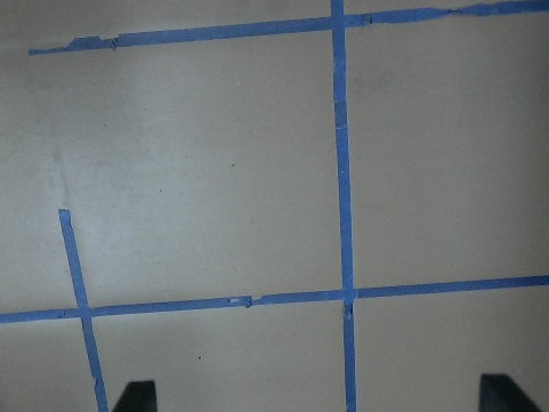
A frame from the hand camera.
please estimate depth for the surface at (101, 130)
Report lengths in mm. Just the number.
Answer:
440
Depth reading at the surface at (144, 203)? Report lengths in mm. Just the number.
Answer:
460
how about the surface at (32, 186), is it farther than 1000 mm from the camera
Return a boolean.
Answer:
False
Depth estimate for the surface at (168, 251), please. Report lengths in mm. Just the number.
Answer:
475
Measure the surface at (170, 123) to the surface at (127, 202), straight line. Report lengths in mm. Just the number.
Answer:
80
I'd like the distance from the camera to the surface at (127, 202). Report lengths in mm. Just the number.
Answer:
460
